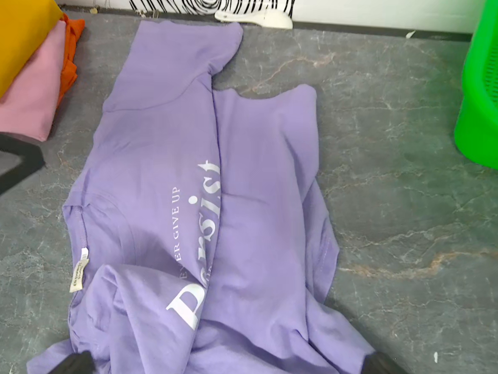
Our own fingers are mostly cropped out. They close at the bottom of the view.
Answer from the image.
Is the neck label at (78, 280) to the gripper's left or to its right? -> Left, no doubt.
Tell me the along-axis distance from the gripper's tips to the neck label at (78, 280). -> 21.0 cm forward.
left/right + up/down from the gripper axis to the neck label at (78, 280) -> It's 18.4 cm left and 14.5 cm down in the gripper's frame.
